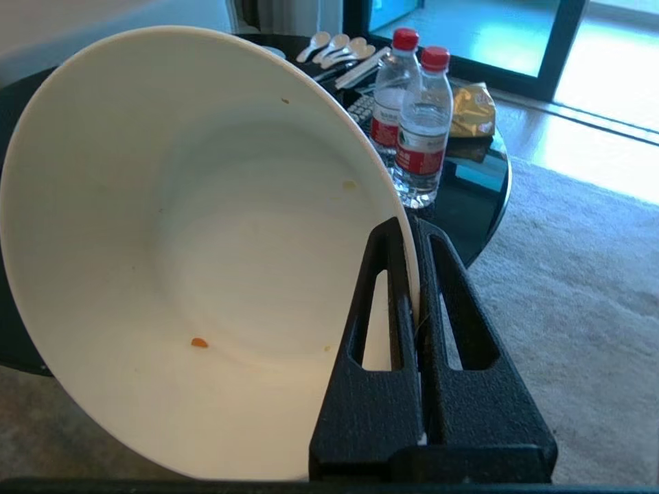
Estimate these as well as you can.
How far is the dish at (193,239) from me, looking through this camera, in cm? Round it. Return JSON. Answer: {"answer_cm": 17}
Estimate depth: the surface at (69,140). I need it in cm. Round it. Return JSON. Answer: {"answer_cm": 14}
Point to any scraps, then give the depth in cm. Return JSON. Answer: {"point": [199, 342], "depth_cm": 17}
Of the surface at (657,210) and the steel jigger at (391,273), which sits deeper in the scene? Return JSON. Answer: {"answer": null}
